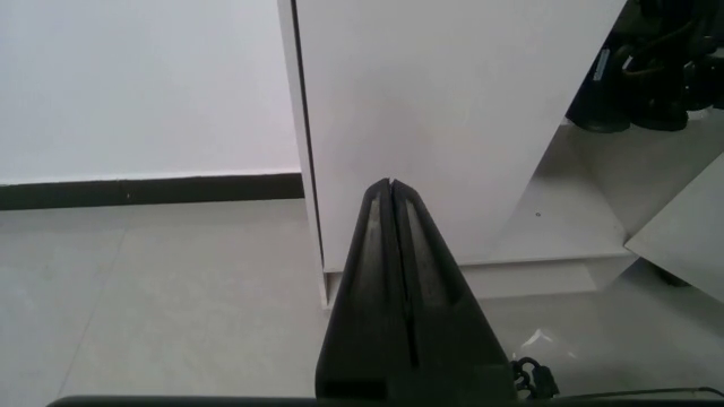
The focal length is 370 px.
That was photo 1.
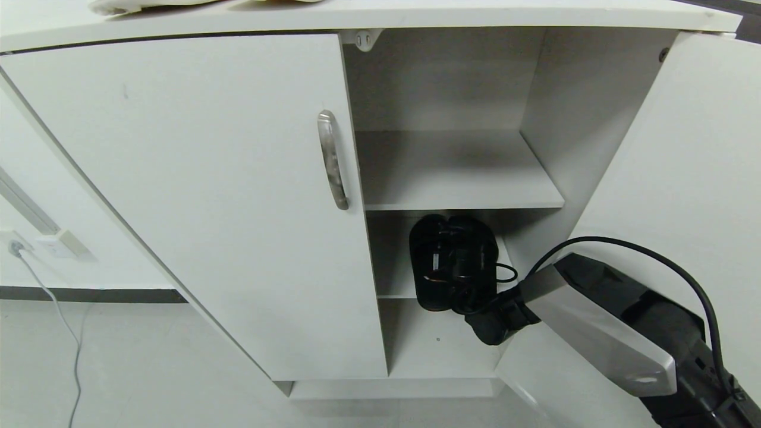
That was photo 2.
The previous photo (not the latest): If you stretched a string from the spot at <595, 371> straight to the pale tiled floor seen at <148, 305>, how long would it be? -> Roughly 28.7 in
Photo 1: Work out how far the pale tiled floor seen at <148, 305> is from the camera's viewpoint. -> Roughly 23.8 in
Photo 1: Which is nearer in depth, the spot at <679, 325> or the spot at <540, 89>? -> The spot at <540, 89>
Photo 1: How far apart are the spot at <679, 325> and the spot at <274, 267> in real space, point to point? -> Roughly 27.9 in
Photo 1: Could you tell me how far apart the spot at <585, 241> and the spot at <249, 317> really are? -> Roughly 21.2 in
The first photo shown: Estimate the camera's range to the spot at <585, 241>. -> Roughly 21.7 in
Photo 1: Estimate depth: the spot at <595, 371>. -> Roughly 22.5 in
